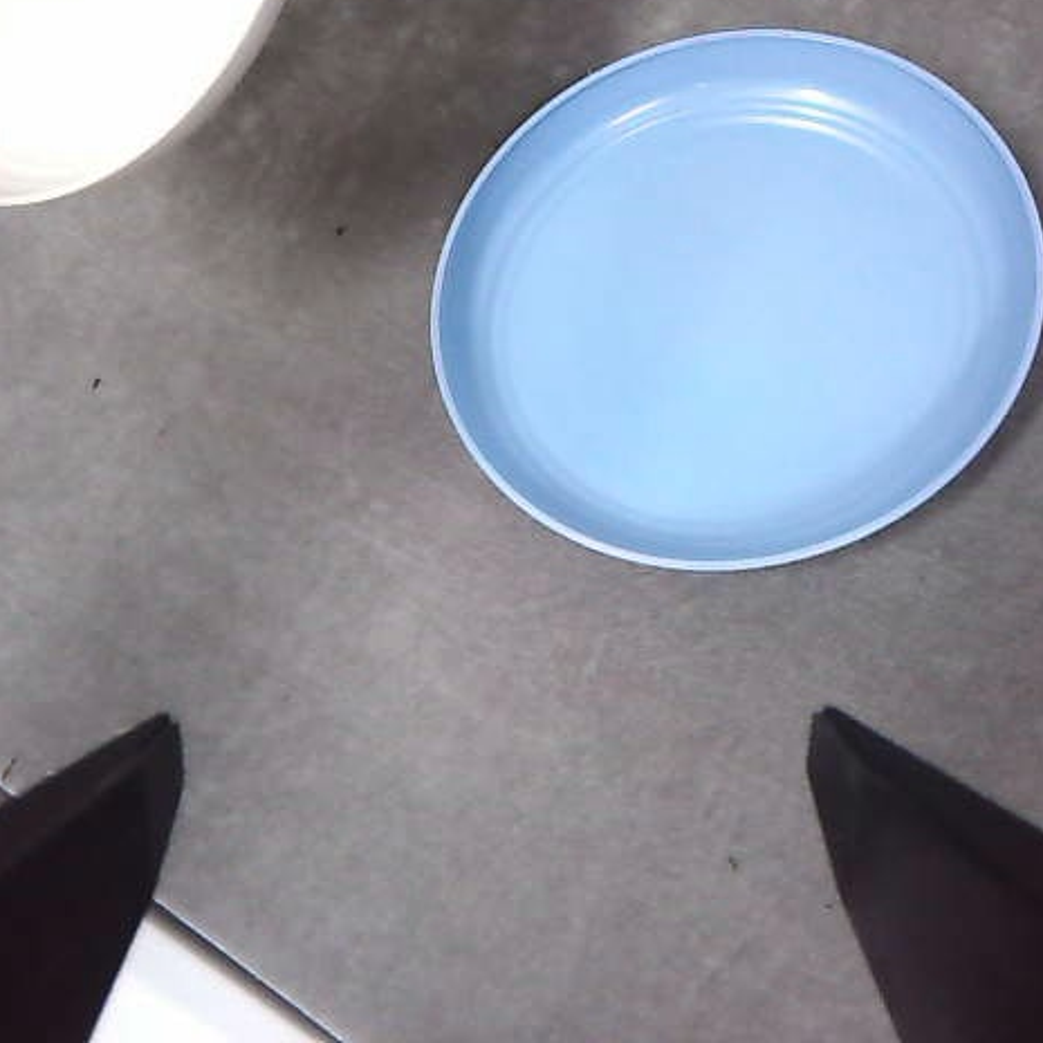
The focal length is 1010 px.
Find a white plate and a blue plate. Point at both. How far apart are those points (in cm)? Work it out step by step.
White plate: pixel (32, 68), depth ≈ 36.1 cm
Blue plate: pixel (741, 292), depth ≈ 35.8 cm
Gap across the image ≈ 26.4 cm
Depth gap = 36.1 - 35.8 = 0.3 cm
Straight-line distance = sqrt(gap across the image^2 + depth gap^2) = sqrt(26.4^2 + 0.3^2) = 26.4 cm
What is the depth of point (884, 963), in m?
0.104
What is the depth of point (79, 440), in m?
0.422
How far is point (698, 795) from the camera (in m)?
0.315
